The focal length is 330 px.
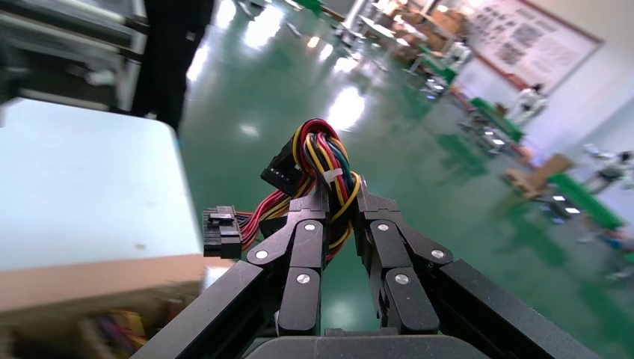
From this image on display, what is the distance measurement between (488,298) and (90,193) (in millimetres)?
803

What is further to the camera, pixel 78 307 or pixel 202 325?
pixel 78 307

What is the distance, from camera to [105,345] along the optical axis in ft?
1.134

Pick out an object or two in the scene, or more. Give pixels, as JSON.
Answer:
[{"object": "black connector", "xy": [220, 231]}]

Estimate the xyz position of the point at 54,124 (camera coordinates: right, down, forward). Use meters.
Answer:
(-0.625, -0.138, 0.761)

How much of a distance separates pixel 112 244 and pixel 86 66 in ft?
3.520

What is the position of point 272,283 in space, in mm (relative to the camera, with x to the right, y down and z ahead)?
(-15, 31, 101)

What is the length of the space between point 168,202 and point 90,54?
38.11 inches

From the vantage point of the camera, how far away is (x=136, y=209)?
71.1 centimetres

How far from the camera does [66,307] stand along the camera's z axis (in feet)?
1.177

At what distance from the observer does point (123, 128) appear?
2.826ft

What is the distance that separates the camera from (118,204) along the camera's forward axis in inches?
27.61

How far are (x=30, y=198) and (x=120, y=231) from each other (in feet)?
0.557

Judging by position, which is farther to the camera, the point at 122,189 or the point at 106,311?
the point at 122,189

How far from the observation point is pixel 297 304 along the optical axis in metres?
0.081

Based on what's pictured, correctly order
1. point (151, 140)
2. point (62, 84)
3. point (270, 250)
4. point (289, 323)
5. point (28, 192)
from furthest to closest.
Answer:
point (62, 84) > point (151, 140) > point (28, 192) > point (270, 250) > point (289, 323)

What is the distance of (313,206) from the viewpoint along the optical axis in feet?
0.436

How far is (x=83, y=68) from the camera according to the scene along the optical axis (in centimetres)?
131.5
